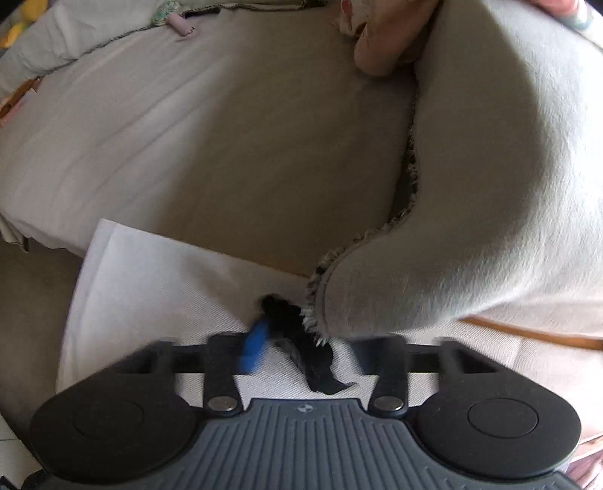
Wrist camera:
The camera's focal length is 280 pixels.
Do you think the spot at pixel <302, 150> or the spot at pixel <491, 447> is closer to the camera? spot at pixel <491, 447>
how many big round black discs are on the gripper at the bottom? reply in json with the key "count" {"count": 2}
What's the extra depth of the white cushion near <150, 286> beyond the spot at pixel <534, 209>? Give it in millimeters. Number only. 126
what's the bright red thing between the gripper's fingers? the thing between the fingers isn't red, it's a dark black object with an uneven shape.
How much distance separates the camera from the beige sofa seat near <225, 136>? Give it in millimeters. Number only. 306
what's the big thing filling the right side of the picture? it's a pale grey cushion with a frayed fringe along its edge.
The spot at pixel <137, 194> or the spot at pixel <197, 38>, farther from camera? spot at pixel <197, 38>
